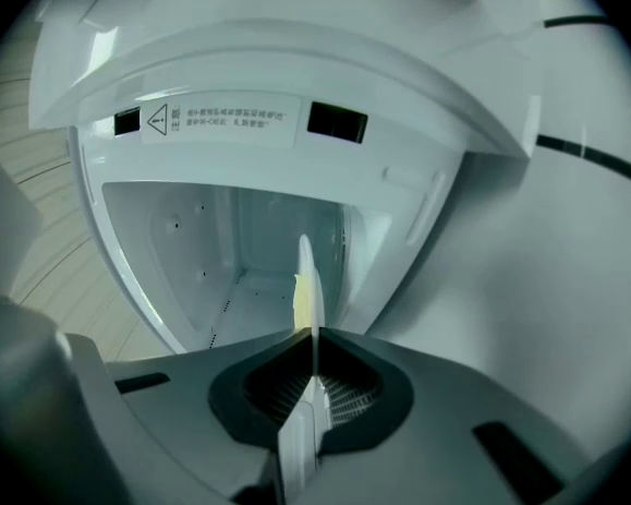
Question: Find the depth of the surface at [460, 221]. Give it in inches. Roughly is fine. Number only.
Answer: 3

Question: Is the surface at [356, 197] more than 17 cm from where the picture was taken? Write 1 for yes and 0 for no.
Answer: 0

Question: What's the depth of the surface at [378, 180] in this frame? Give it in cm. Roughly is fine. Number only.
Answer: 7

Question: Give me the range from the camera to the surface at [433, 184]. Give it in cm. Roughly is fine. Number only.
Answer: 7

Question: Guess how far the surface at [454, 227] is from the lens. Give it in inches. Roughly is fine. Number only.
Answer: 3

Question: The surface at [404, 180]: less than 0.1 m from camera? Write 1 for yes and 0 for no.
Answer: 1

